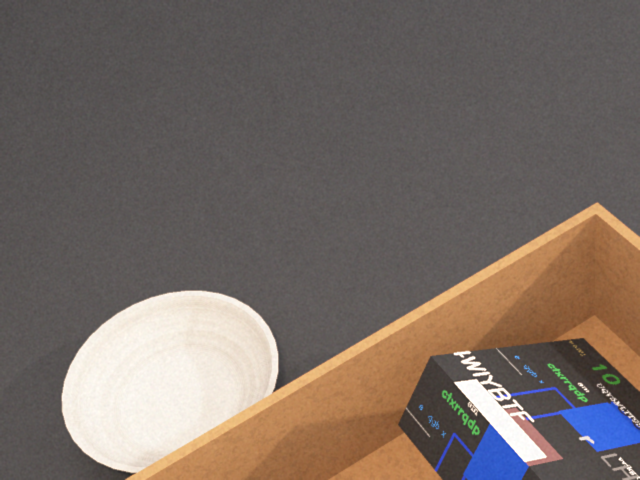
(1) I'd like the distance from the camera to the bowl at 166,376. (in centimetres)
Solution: Roughly 56.7 centimetres.
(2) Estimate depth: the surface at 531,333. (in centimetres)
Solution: Roughly 52.8 centimetres.
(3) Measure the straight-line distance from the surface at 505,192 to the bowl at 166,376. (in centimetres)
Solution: Roughly 21.1 centimetres.
